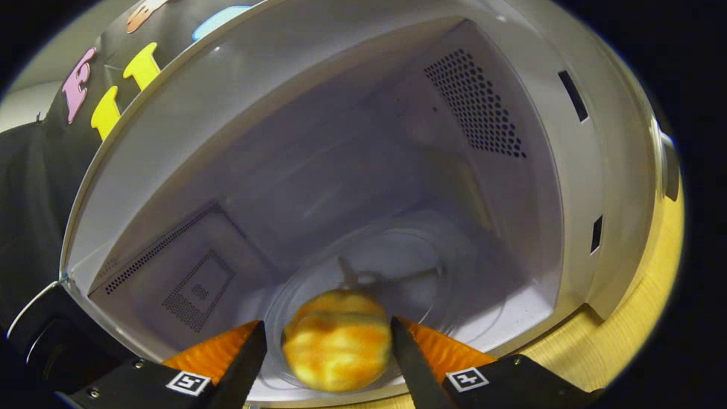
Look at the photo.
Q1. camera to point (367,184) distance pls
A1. Approximately 0.286 m.

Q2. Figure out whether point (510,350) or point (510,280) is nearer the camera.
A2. The nearer one is point (510,350).

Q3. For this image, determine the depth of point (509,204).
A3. I'd say 0.122 m.

